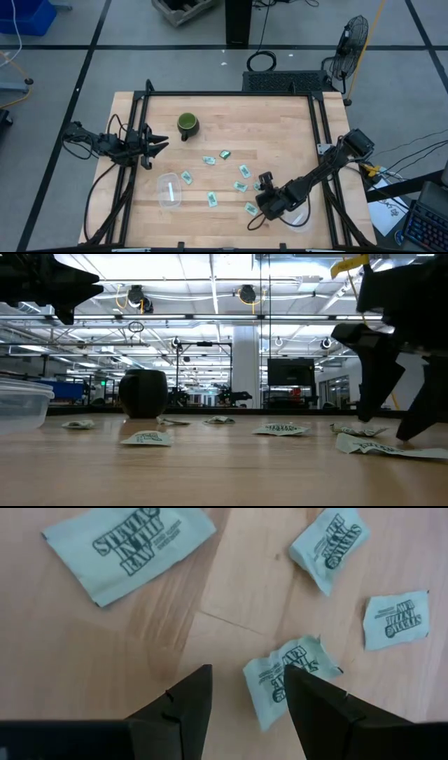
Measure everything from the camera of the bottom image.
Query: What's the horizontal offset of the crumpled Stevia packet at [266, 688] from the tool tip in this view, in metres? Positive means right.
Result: +0.01
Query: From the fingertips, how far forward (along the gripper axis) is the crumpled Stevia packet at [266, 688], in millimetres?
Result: 7
